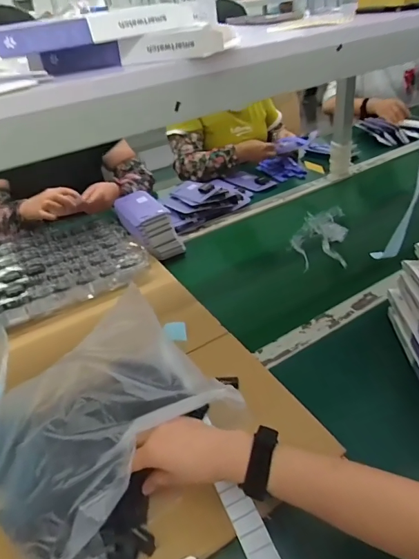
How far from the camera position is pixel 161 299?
80.7 cm

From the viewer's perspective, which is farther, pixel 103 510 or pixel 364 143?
pixel 364 143

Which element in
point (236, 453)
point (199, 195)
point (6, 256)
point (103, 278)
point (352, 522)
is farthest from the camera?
point (199, 195)

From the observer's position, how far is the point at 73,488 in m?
0.424

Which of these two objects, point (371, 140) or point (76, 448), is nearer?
point (76, 448)

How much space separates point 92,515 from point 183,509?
0.103 metres

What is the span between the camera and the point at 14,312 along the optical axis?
29.24 inches

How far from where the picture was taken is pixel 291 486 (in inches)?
15.91

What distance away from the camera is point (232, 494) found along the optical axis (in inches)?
18.70

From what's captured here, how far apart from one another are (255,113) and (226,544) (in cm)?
127.9

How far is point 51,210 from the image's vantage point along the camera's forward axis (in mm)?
920

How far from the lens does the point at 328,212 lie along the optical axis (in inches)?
36.88

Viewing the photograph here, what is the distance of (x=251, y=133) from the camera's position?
1402 millimetres

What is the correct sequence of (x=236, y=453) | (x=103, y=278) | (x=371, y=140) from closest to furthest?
(x=236, y=453)
(x=103, y=278)
(x=371, y=140)

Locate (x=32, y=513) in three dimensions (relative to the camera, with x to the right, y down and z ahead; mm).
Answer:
(-187, 245, 435)

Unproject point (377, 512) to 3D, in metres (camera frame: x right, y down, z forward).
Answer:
(0.151, 0.208, 0.374)

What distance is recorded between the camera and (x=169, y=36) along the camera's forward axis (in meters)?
0.386

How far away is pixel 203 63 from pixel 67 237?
0.706 metres

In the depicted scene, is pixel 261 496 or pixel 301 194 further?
pixel 301 194

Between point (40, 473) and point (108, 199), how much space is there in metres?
0.732

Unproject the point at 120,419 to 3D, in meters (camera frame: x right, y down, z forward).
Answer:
(-0.108, 0.168, 0.493)

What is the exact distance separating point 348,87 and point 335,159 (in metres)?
0.204

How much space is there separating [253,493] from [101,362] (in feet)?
0.798
